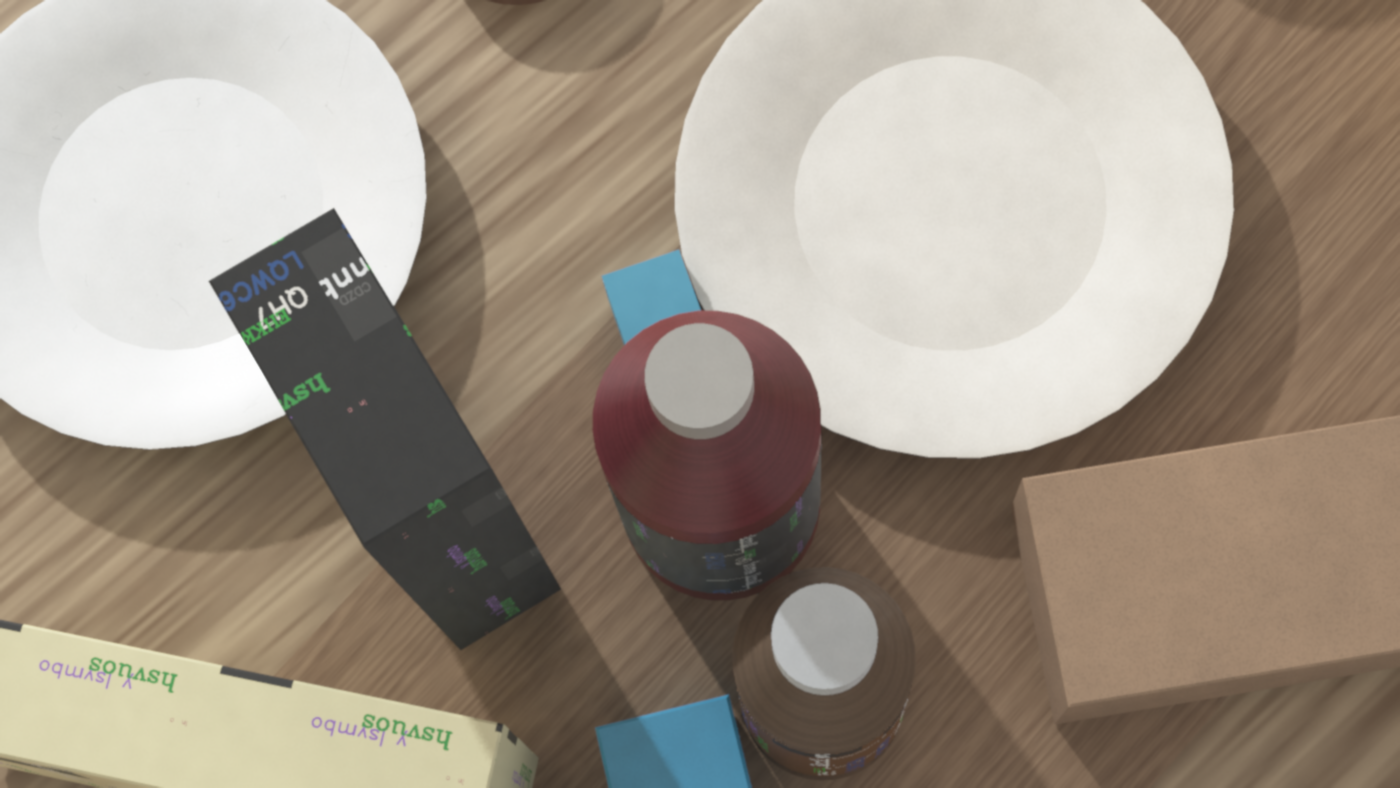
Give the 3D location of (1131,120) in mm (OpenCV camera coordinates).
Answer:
(152, -96, 845)

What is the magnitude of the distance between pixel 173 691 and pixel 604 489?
6.89 inches

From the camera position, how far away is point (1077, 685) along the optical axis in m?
0.76

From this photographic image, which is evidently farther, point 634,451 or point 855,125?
point 855,125

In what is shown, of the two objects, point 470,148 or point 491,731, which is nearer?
point 491,731

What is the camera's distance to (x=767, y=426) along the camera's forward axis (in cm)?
68.9

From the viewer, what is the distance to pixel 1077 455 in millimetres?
825

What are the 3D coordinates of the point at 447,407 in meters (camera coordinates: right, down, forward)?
(-0.068, 0.004, 0.648)

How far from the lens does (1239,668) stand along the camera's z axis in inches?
29.82

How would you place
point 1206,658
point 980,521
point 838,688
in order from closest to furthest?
point 838,688
point 1206,658
point 980,521

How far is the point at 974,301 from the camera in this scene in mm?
837

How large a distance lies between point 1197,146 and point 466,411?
271 millimetres

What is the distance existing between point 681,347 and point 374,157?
228mm

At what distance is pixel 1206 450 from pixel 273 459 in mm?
319

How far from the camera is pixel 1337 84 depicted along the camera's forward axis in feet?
2.81

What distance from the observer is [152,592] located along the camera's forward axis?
2.722 feet

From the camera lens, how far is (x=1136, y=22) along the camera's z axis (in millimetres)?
846

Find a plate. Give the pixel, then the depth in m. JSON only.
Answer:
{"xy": [958, 209], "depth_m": 0.846}

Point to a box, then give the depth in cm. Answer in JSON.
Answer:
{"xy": [384, 430], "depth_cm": 64.7}
